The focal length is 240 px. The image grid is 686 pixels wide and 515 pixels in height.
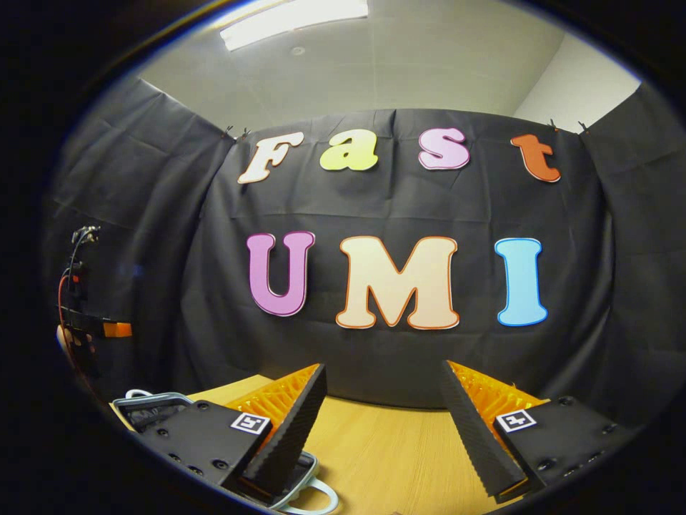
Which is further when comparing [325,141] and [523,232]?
[325,141]

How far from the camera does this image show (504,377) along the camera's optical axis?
0.467m

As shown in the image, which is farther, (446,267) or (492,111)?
(492,111)

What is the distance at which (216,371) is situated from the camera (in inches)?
31.64

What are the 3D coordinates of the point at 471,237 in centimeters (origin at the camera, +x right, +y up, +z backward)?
(39.0, 7.2, -61.1)

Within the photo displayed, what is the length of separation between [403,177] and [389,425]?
917mm

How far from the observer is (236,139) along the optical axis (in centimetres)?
111.1

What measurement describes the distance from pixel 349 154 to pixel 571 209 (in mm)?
878

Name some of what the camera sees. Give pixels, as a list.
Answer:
- suitcase [146, 409]

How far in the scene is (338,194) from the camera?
0.772 m

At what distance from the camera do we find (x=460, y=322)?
0.558 m

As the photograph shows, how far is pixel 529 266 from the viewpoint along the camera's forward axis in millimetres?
515

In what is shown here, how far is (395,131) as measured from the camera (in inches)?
31.09

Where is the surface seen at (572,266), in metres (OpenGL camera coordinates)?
(0.720, -0.026, -0.445)

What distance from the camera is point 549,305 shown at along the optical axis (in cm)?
45.8

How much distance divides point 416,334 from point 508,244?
0.421m

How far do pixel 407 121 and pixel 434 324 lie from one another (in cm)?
90.0

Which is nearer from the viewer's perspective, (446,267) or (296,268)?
(446,267)
